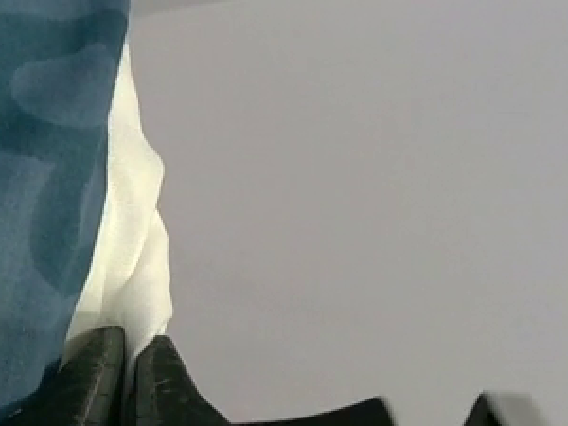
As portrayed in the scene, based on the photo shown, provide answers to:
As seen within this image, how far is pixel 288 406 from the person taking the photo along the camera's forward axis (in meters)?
0.71

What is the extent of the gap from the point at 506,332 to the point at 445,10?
29.9cm

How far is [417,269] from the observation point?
703 millimetres

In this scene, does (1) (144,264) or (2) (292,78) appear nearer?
(1) (144,264)

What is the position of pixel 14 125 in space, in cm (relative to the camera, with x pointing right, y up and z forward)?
(-5.4, 1.8, 14.4)

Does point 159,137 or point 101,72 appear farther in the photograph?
point 159,137

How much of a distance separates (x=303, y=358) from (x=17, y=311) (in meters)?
0.60

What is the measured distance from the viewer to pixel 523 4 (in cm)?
71.5

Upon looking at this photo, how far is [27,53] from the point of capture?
152mm

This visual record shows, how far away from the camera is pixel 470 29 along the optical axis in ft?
2.37

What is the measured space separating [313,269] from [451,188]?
14.5cm

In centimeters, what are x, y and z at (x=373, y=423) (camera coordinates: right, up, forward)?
(4.3, -10.2, 36.3)

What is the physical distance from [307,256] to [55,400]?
62.1 cm

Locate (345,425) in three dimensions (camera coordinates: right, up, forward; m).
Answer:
(0.029, -0.103, 0.363)

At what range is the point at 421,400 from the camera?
27.12 inches

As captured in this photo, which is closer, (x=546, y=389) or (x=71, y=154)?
(x=71, y=154)

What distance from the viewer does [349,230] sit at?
720 millimetres

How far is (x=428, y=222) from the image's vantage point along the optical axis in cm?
70.7

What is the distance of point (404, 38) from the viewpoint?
73.3cm

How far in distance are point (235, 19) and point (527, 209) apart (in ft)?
1.10

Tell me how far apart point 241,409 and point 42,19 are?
0.61 m
